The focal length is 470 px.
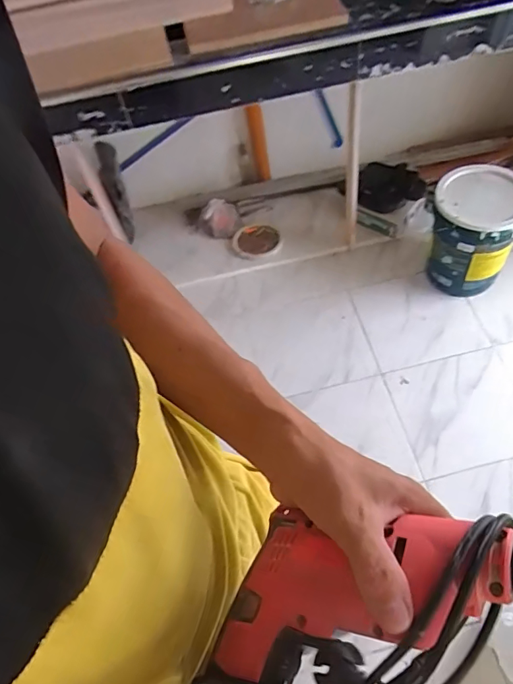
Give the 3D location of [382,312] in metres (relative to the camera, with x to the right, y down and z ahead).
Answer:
(0.436, -0.081, 1.624)

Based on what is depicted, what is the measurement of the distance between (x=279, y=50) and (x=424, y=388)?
0.953 metres

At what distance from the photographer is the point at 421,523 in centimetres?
26.2

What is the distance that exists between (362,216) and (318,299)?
0.380 m

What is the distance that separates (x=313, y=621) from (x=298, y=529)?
57mm

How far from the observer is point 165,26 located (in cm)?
140.8

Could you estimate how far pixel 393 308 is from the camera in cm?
162.9

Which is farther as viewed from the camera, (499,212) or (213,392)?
(499,212)

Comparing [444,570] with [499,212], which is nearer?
[444,570]

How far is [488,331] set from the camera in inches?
59.27

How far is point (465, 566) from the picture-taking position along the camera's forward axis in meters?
0.224

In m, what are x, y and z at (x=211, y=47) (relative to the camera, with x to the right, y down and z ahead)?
(-0.095, -0.663, 1.273)

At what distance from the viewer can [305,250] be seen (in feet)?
6.137

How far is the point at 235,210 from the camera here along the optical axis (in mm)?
1968

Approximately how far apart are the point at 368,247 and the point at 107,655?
5.861 ft

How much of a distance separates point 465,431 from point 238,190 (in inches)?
51.43

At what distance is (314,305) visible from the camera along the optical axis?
1.729 meters

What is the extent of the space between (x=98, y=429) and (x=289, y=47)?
1.290 metres

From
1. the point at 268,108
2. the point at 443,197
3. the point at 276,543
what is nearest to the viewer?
the point at 276,543

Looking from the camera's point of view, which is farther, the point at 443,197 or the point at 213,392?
the point at 443,197

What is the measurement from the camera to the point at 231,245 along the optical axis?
74.36 inches

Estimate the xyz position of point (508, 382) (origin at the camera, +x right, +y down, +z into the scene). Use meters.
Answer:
(0.776, 0.134, 1.383)

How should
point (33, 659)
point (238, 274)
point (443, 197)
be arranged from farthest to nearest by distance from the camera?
point (238, 274)
point (443, 197)
point (33, 659)
